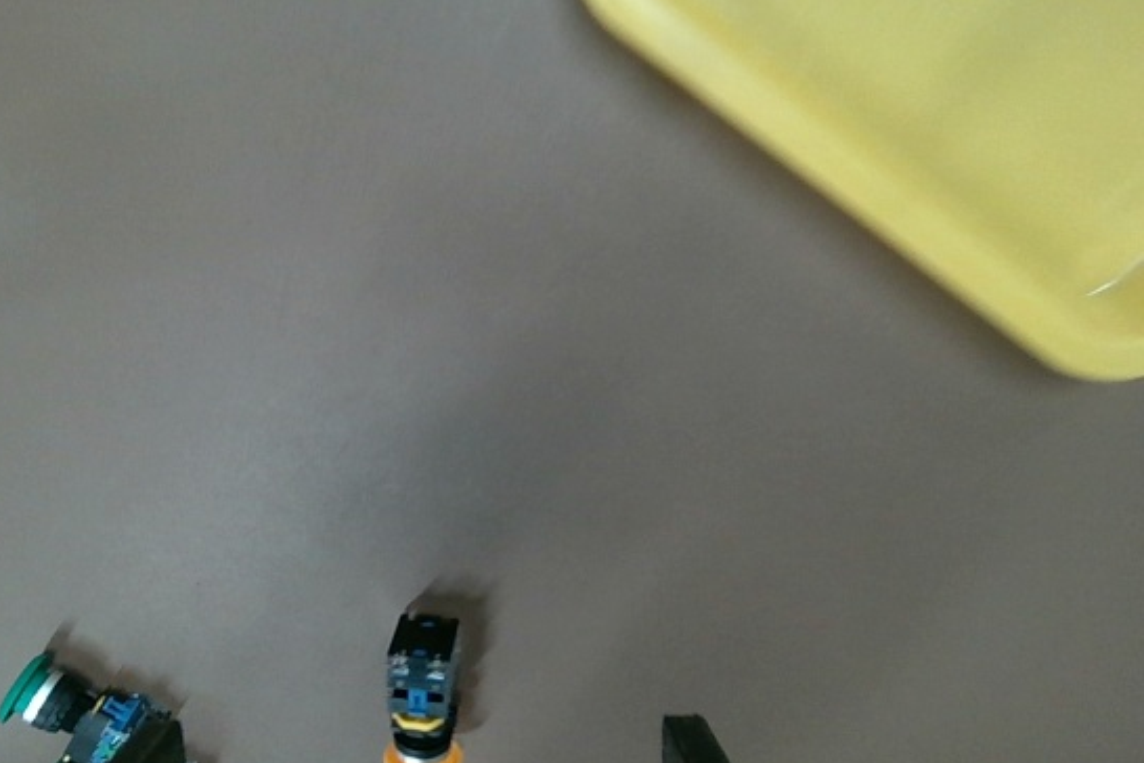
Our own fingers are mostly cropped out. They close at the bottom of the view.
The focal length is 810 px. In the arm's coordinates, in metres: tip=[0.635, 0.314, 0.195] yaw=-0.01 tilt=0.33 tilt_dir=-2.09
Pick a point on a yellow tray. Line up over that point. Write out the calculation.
Yellow tray: at (946, 78)
Spot straight below the gripper: (523, 397)
Offset right in the image ≈ 0.146 m
Offset up in the image ≈ 0.123 m
Image right, in the arm's axes = (cos(yaw), sin(yaw)) = (cos(-0.01), sin(-0.01)) = (1.000, -0.010)
Image up, in the arm's axes = (-sin(yaw), cos(yaw)) = (0.010, 1.000)
Move = offset right × image right + offset up × image up = 0.146 × (1.000, -0.010) + 0.123 × (0.010, 1.000) = (0.147, 0.122) m
Goal = tip + move = (0.635, 0.314) + (0.147, 0.122) = (0.782, 0.436) m
Length of the move = √(0.147² + 0.122²) = 0.191 m
Lined up before the move (within 0.02 m)? 0.191 ≥ 0.02, so no
